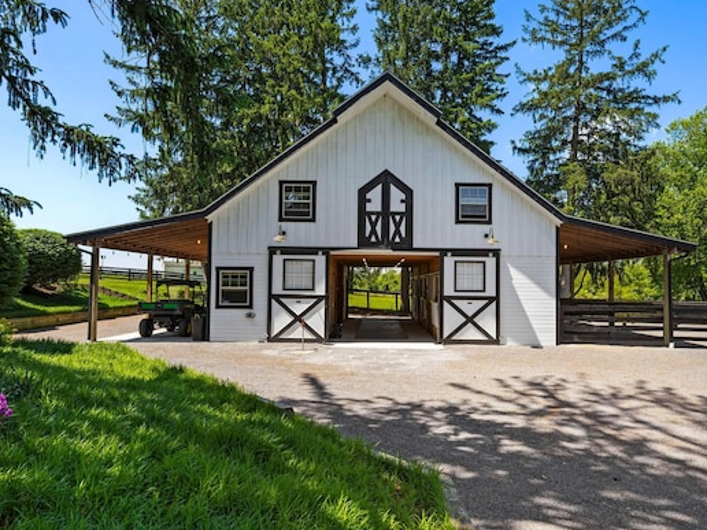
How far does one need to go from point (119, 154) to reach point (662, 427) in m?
8.26

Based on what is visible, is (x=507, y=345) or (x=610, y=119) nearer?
(x=507, y=345)

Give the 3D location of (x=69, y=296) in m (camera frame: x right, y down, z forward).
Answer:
(-14.26, 1.62, 23.60)

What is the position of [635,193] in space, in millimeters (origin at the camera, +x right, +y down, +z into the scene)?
(15026, -3791, 22766)

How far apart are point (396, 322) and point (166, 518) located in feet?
63.9

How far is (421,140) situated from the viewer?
46.7 ft

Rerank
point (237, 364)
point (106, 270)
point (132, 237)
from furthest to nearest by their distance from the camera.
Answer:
point (106, 270) → point (132, 237) → point (237, 364)

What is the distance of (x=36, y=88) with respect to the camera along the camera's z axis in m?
6.73

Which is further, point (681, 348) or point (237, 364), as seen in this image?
point (681, 348)

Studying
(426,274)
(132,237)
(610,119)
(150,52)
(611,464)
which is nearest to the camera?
(611,464)

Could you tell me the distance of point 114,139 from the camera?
6.84 m

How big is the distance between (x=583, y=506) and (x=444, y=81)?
25807 mm

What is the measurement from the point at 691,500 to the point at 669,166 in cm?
3466

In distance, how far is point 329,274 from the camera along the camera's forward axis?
14.4 m

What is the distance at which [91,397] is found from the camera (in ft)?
14.3

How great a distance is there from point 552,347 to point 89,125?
12.4m

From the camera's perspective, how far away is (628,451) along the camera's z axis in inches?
175

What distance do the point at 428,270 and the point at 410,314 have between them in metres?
8.18

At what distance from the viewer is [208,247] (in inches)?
562

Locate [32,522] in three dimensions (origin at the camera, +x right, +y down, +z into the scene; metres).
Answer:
(-1.53, 1.23, 2.22)

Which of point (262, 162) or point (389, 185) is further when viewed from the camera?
point (262, 162)

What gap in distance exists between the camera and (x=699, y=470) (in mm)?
3917

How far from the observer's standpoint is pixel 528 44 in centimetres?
2637
